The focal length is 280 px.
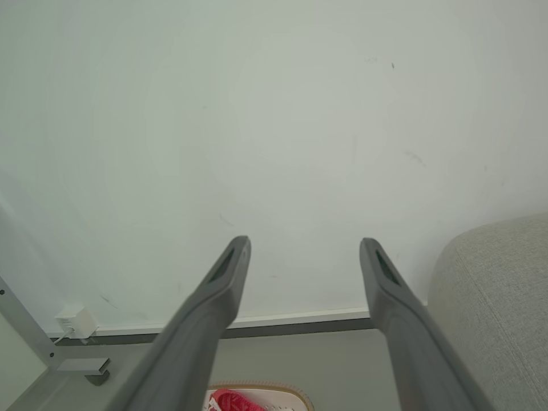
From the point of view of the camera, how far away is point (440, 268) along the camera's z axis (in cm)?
41.9

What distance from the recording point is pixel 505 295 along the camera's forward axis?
0.898ft

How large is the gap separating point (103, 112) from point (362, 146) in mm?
538

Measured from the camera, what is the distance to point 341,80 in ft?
1.61

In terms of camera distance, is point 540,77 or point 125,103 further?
point 125,103

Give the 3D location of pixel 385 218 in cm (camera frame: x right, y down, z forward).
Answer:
(23.3, 2.7, 56.7)

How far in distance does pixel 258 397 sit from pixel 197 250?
0.37m

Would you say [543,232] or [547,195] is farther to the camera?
[547,195]

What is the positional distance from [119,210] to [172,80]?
0.35m

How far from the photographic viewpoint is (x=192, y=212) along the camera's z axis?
67.2 centimetres

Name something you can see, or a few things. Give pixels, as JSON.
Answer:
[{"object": "clothing", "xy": [232, 401]}]

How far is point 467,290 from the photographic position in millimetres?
324

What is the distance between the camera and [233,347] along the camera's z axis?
2.562ft

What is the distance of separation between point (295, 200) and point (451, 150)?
0.32 m

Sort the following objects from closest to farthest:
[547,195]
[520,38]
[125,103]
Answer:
[520,38]
[547,195]
[125,103]

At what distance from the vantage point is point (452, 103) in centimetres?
45.8

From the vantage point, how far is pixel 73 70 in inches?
23.96

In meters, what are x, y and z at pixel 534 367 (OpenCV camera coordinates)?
(0.230, 0.143, 0.203)
